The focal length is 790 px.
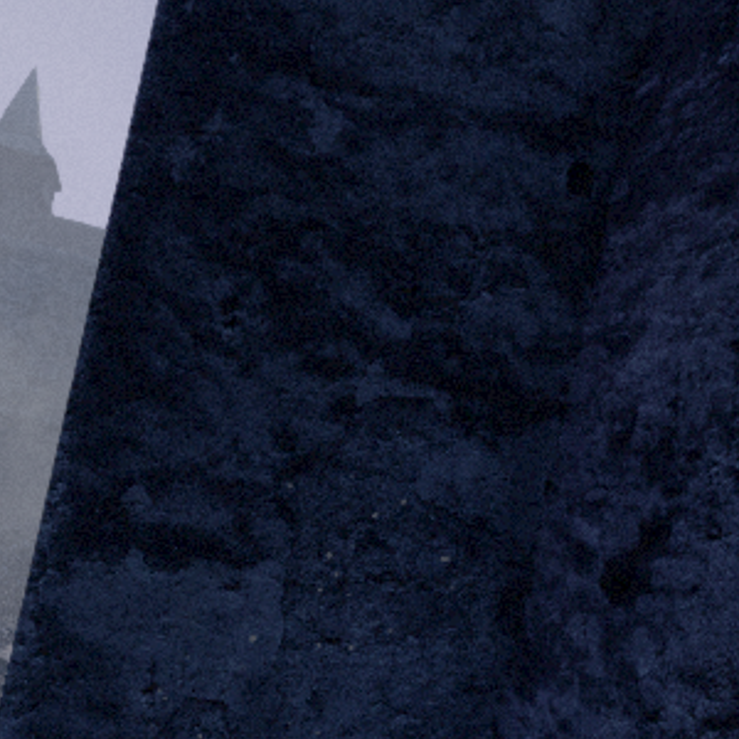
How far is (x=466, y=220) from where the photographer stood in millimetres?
4188

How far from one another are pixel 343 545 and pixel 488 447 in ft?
2.98

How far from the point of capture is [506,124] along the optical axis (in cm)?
430

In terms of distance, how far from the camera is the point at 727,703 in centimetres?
258

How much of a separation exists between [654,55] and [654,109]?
35 cm

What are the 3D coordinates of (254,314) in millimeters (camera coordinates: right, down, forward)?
(-562, -242, 3829)

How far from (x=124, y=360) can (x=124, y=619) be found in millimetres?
1210

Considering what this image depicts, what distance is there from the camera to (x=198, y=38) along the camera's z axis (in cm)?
391

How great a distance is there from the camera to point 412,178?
13.6 feet

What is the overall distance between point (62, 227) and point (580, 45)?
4057 cm

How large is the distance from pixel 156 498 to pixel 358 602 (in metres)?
1.12

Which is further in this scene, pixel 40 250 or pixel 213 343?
pixel 40 250

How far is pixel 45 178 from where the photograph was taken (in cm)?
3977

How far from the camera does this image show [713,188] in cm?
358

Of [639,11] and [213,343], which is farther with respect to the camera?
[639,11]

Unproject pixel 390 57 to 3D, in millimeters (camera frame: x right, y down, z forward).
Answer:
(80, -1490, 4170)

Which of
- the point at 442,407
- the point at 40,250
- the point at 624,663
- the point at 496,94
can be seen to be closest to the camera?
the point at 624,663

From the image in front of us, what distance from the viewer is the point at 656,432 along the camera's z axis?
3421 mm

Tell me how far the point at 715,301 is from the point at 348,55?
82.4 inches

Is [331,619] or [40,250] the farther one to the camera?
[40,250]

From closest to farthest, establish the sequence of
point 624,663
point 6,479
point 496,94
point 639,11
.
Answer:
point 624,663 → point 496,94 → point 639,11 → point 6,479

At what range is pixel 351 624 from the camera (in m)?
3.77

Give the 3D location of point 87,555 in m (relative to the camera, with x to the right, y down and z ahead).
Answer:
(-1.31, 0.87, 3.47)
